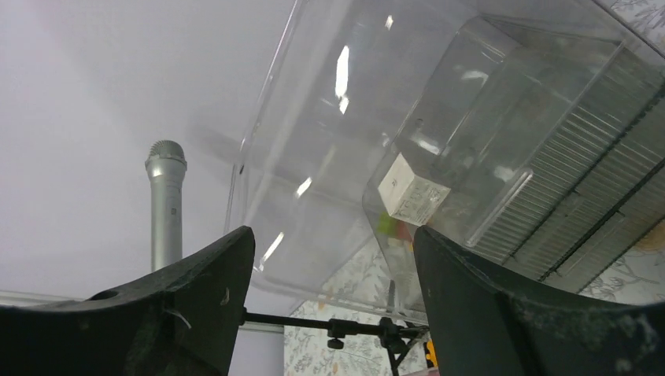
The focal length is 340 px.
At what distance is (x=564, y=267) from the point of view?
27.9 centimetres

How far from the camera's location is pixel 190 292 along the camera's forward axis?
0.282 feet

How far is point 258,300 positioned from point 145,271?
28.7cm

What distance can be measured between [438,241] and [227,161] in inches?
18.83

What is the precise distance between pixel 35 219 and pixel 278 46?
0.552m

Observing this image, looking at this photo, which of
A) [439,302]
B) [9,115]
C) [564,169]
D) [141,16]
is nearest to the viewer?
[439,302]

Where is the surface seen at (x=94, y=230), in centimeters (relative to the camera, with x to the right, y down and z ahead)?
(-45.2, 8.0, 64.1)

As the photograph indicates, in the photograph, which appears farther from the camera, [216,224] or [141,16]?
[216,224]

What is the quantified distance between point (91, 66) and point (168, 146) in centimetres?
13.5

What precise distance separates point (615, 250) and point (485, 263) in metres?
0.270

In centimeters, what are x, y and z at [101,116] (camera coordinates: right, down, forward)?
(-32.1, -10.0, 47.2)

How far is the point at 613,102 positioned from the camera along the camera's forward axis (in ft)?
0.671

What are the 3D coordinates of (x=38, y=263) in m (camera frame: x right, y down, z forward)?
(-0.612, 0.157, 0.705)

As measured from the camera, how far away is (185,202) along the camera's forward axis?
0.605 m

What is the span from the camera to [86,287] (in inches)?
30.96

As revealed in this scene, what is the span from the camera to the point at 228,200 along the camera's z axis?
1.990 ft

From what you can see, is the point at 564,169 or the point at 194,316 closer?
the point at 194,316

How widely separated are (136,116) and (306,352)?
0.639m

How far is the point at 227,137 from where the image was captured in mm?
512

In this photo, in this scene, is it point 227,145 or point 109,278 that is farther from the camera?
point 109,278

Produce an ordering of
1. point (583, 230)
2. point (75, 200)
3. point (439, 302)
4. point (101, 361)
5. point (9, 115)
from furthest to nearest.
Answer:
point (75, 200) → point (9, 115) → point (583, 230) → point (439, 302) → point (101, 361)

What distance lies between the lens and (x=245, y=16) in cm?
39.6

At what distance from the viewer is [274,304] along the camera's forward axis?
0.922 meters
